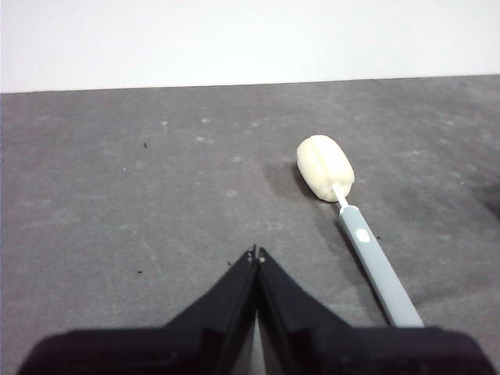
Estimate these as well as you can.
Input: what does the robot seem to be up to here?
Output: it looks like it's getting ready to pick up the thing with the pale rounded head and long handle.
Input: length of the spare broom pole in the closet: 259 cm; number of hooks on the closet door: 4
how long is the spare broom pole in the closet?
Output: 259 cm
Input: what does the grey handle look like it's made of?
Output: probably plastic
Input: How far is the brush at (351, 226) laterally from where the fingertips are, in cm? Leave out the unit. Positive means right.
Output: 8.9
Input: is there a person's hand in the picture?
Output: no, there isn't
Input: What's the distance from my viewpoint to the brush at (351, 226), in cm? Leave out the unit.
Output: 32.8
